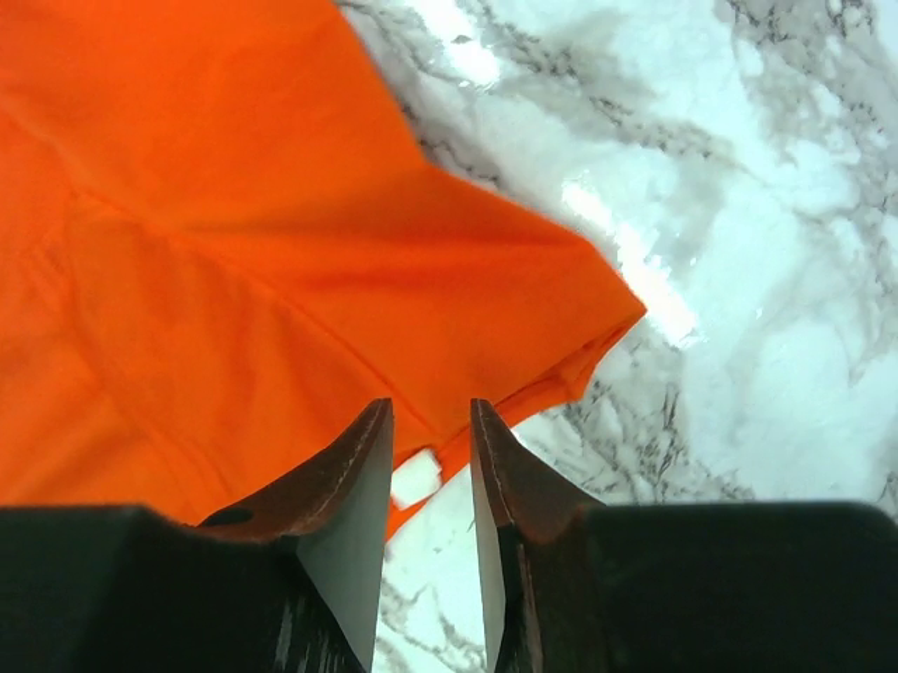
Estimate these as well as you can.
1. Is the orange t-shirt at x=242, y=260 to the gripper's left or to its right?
left
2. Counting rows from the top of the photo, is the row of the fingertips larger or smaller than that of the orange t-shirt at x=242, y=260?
larger
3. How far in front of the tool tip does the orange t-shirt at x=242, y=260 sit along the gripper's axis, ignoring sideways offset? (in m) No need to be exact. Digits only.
0.08
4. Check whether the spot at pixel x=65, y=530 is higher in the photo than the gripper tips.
no
